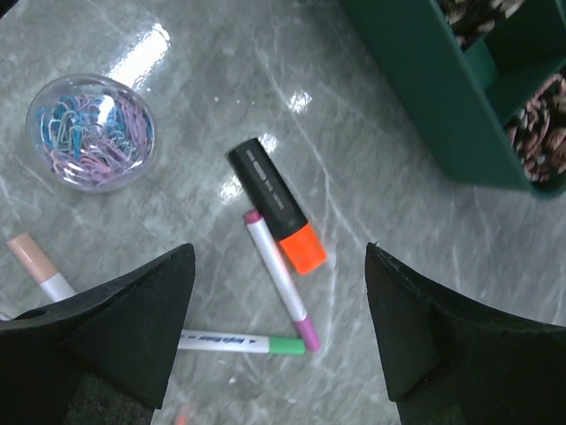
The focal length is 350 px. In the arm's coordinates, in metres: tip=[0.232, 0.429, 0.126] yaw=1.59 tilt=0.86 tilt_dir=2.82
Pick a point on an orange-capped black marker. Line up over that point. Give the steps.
Orange-capped black marker: pixel (276, 204)
Going straight down, the gripper lands at: (228, 223)
Error right in the image ≈ 0.032 m
Error up in the image ≈ 0.014 m
Image right, in the arm's axes = (cos(yaw), sin(yaw)) = (cos(1.59), sin(1.59)) = (-0.019, 1.000)
Image up, in the arm's axes = (-sin(yaw), cos(yaw)) = (-1.000, -0.019)
Move = error right × image right + error up × image up = 0.032 × (-0.019, 1.000) + 0.014 × (-1.000, -0.019) = (-0.015, 0.032) m
New position = tip + move = (0.232, 0.429) + (-0.015, 0.032) = (0.217, 0.461) m
Length of the move = √((-0.015)² + 0.032²) = 0.035 m
Already lined up (within 0.02 m)? 0.035 ≥ 0.02, so no
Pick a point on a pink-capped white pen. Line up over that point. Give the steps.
Pink-capped white pen: pixel (281, 279)
Going straight down, the gripper lands at: (228, 223)
Error right in the image ≈ 0.038 m
Error up in the image ≈ -0.043 m
Image right, in the arm's axes = (cos(yaw), sin(yaw)) = (cos(1.59), sin(1.59)) = (-0.019, 1.000)
Image up, in the arm's axes = (-sin(yaw), cos(yaw)) = (-1.000, -0.019)
Move = error right × image right + error up × image up = 0.038 × (-0.019, 1.000) + (-0.043) × (-1.000, -0.019) = (0.042, 0.039) m
New position = tip + move = (0.232, 0.429) + (0.042, 0.039) = (0.274, 0.468) m
Length of the move = √(0.042² + 0.039²) = 0.057 m
Already lined up (within 0.02 m)? 0.057 ≥ 0.02, so no
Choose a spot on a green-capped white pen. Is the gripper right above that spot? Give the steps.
Green-capped white pen: pixel (231, 340)
Going straight down, the gripper lands at: (228, 223)
Error right in the image ≈ 0.000 m
Error up in the image ≈ -0.086 m
Image right, in the arm's axes = (cos(yaw), sin(yaw)) = (cos(1.59), sin(1.59)) = (-0.019, 1.000)
Image up, in the arm's axes = (-sin(yaw), cos(yaw)) = (-1.000, -0.019)
Move = error right × image right + error up × image up = 0.000 × (-0.019, 1.000) + (-0.086) × (-1.000, -0.019) = (0.086, 0.002) m
New position = tip + move = (0.232, 0.429) + (0.086, 0.002) = (0.318, 0.431) m
Length of the move = √(0.086² + 0.002²) = 0.086 m
Lined up (within 0.02 m)? 0.086 ≥ 0.02, so no
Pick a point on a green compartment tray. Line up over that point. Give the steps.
Green compartment tray: pixel (460, 98)
Going straight down, the gripper lands at: (228, 223)
Error right in the image ≈ 0.142 m
Error up in the image ≈ 0.086 m
Image right, in the arm's axes = (cos(yaw), sin(yaw)) = (cos(1.59), sin(1.59)) = (-0.019, 1.000)
Image up, in the arm's axes = (-sin(yaw), cos(yaw)) = (-1.000, -0.019)
Move = error right × image right + error up × image up = 0.142 × (-0.019, 1.000) + 0.086 × (-1.000, -0.019) = (-0.089, 0.140) m
New position = tip + move = (0.232, 0.429) + (-0.089, 0.140) = (0.143, 0.569) m
Length of the move = √((-0.089)² + 0.140²) = 0.166 m
Already lined up (within 0.02 m)? 0.166 ≥ 0.02, so no
